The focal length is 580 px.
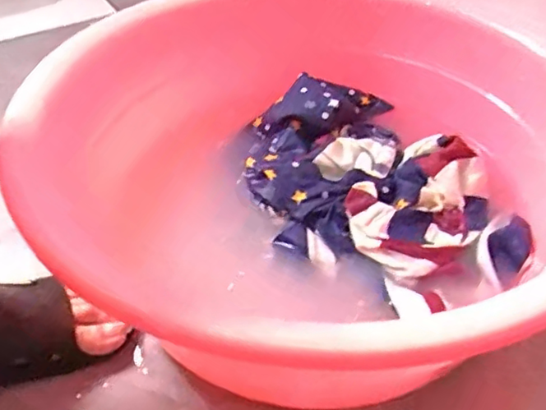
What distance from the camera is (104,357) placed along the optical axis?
19.56 inches

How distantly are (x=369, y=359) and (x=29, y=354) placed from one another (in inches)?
12.64

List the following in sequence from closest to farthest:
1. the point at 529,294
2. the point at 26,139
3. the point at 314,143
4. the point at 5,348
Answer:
the point at 529,294, the point at 26,139, the point at 5,348, the point at 314,143

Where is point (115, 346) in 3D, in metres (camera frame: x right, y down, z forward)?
(-0.137, 0.123, 0.505)

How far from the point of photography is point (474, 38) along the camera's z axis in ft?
1.877

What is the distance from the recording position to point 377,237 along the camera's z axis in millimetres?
500

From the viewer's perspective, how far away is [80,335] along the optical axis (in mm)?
501

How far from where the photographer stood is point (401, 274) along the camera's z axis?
1.603 feet

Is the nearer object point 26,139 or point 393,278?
point 26,139

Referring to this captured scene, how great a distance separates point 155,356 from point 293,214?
17.9 cm

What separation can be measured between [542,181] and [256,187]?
262mm

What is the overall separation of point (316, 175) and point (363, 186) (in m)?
0.050

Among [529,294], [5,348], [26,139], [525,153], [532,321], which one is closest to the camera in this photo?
[532,321]

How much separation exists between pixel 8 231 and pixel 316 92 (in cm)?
36.5

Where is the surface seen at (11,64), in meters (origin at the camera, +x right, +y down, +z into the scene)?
(-0.403, -0.216, 0.898)

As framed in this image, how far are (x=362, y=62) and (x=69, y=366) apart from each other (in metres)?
0.456

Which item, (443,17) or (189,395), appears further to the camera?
(443,17)

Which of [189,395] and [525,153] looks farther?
[525,153]

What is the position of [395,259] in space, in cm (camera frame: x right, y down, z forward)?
(10.5, 4.6, 49.5)

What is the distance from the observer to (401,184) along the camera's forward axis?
551 mm

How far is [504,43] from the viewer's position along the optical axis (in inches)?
22.19

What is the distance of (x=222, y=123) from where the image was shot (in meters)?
0.615

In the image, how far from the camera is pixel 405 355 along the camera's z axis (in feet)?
0.959
